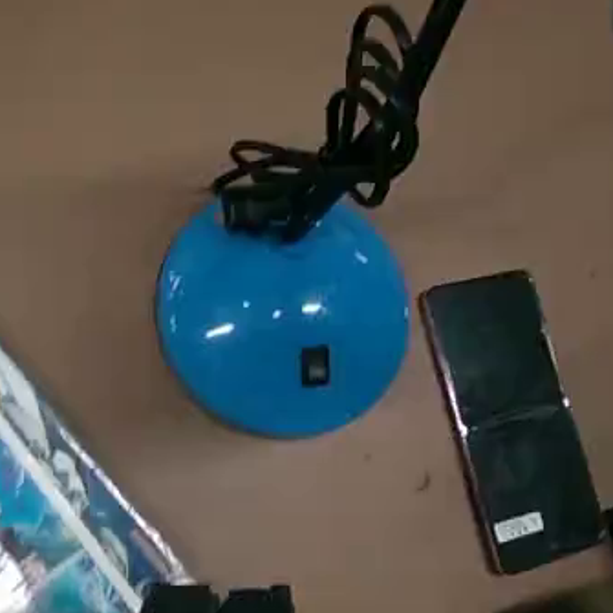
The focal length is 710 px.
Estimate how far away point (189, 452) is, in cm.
36.7
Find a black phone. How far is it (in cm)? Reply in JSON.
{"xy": [527, 476], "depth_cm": 40.4}
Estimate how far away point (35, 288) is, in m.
0.36
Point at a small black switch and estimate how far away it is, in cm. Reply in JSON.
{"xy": [317, 357], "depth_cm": 35.0}
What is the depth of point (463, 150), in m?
0.43
